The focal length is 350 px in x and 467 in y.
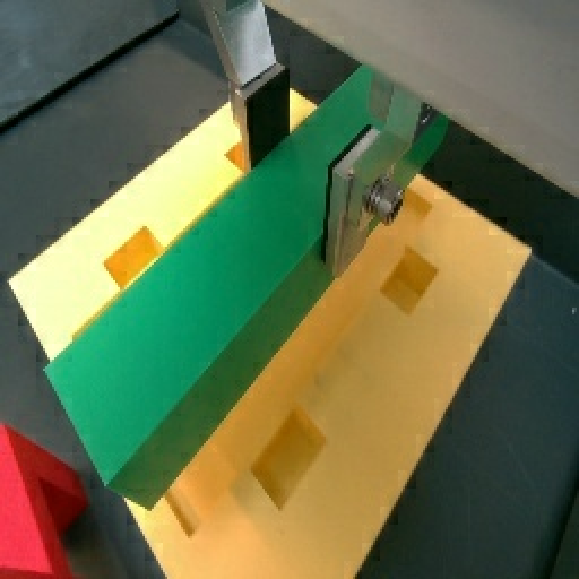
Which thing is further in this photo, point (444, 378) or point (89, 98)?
point (89, 98)

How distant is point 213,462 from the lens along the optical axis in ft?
0.576

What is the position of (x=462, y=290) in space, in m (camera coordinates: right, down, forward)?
(0.102, 0.001, 0.200)

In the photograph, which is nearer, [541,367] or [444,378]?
[444,378]

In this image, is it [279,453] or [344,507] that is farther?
[279,453]

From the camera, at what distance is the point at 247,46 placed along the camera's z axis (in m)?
0.123

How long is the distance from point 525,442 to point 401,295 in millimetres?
100

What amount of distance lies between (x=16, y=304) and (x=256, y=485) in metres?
0.239

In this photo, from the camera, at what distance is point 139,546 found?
0.658 ft

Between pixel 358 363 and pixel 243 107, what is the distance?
0.110m

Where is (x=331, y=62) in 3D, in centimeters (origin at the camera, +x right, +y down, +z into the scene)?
(4.4, -15.7, 32.3)

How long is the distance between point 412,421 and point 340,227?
93mm

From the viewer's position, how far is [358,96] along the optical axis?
0.518 feet

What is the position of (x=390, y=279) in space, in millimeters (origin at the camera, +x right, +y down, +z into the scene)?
(72, -5, 237)

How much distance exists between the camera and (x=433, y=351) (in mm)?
184

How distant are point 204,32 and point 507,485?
0.472 metres

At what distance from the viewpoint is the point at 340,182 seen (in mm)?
106

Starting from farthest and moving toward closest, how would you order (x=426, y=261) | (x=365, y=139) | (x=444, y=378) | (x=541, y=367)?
(x=541, y=367) > (x=426, y=261) > (x=444, y=378) > (x=365, y=139)

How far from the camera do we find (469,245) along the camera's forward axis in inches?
8.42

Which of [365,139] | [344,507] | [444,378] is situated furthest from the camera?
[444,378]

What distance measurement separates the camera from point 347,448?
165 mm

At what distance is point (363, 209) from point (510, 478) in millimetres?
176

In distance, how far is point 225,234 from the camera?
126 millimetres
